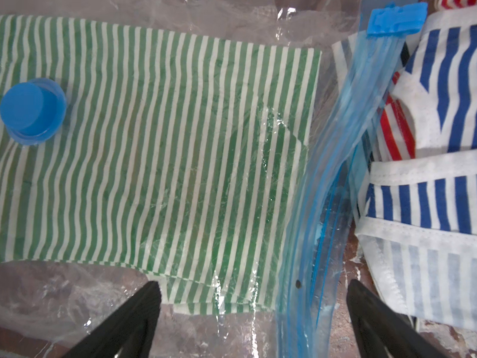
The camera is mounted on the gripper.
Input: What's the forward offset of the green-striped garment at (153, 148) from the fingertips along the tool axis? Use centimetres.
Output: 9.9 centimetres
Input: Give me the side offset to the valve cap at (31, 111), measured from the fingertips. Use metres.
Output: left: 0.170 metres
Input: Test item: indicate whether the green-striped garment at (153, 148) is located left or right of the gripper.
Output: left
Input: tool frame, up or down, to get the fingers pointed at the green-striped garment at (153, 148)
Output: up
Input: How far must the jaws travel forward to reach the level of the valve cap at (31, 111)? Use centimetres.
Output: 9.7 centimetres
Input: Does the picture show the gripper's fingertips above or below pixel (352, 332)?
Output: above
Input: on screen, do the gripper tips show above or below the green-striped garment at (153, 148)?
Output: below
